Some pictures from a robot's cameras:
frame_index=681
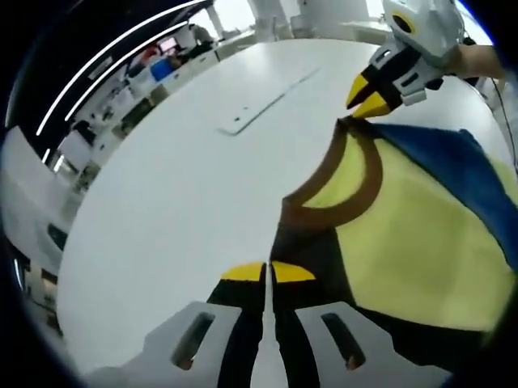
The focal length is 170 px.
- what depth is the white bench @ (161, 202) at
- Roughly 0.218m from the viewpoint.
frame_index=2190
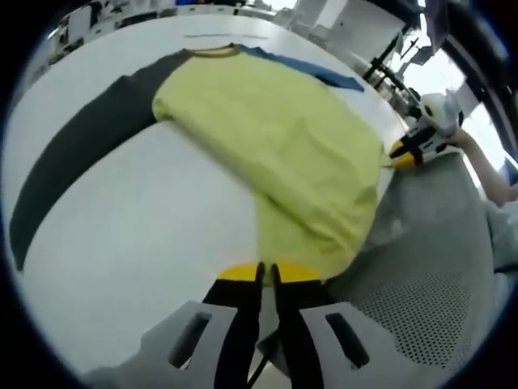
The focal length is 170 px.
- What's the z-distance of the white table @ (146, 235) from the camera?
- It's about 0.102m away.
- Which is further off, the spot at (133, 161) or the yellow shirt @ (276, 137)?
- I think the yellow shirt @ (276, 137).
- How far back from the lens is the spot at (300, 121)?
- Depth: 0.211m.
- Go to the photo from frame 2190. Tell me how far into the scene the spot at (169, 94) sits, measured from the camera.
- It's 0.160m away.
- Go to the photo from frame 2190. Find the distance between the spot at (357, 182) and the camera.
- I'd estimate 0.189m.
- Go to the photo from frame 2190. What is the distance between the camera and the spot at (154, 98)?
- I'd estimate 0.153m.
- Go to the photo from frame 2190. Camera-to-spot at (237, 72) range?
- 0.230m or so.
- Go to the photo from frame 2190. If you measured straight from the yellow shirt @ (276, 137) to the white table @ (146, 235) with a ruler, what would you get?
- My estimate is 0.157m.
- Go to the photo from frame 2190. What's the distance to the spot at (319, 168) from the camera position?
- Around 0.181m.
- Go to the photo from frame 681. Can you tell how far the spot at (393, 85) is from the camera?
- Its depth is about 0.120m.
